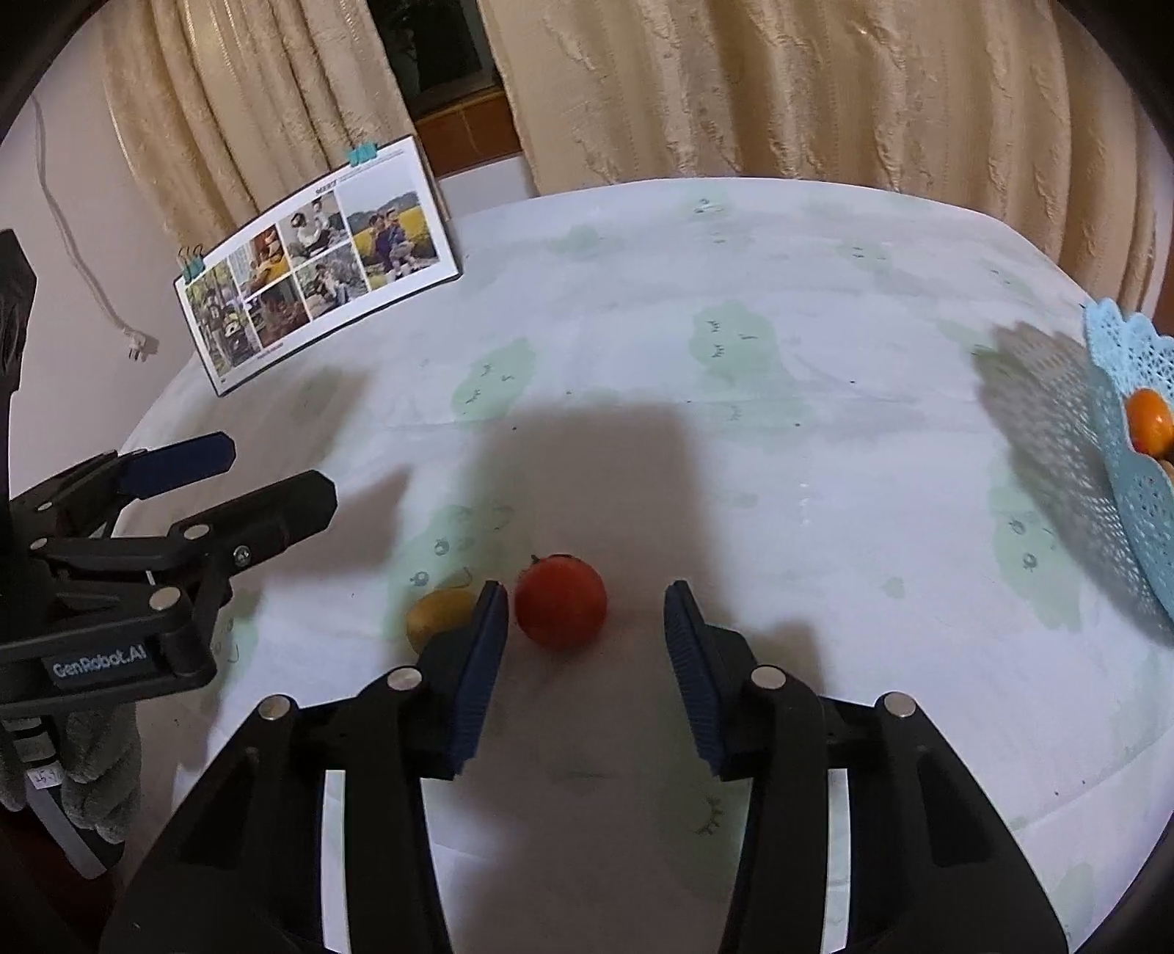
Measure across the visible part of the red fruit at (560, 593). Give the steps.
Real size: about 2.9 cm
Edges: (560, 554), (560, 652)
Size in pixels = 652 - 554 = 98 px
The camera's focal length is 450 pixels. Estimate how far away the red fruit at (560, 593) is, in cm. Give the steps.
Distance = focal length * real size / size in pixels = 450 * 2.9 / 98 = 13.3 cm
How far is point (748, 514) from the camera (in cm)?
14.4
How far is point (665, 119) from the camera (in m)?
0.436
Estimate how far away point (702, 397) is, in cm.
19.0
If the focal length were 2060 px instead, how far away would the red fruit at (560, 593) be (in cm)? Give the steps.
Distance = focal length * real size / size in pixels = 2060 * 2.9 / 98 = 61.0 cm
